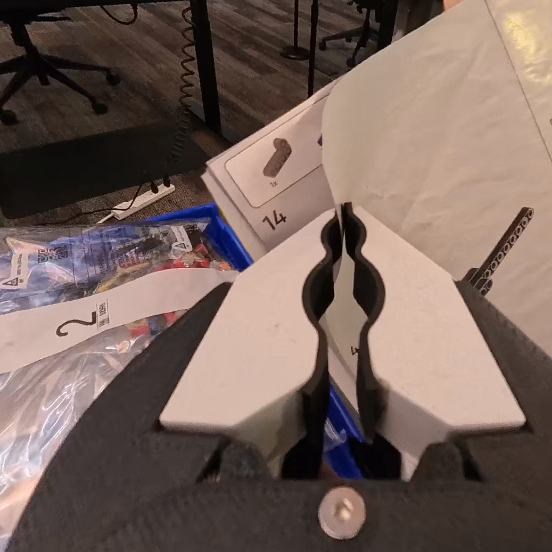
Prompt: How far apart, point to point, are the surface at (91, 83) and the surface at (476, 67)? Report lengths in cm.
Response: 272 centimeters

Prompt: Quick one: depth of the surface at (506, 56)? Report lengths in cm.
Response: 15 centimeters

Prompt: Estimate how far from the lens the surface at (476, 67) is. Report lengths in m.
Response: 0.14 meters

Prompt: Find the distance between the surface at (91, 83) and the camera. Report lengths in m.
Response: 2.39 meters

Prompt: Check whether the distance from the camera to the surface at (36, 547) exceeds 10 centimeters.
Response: No

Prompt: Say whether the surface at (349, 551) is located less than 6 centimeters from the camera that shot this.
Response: Yes

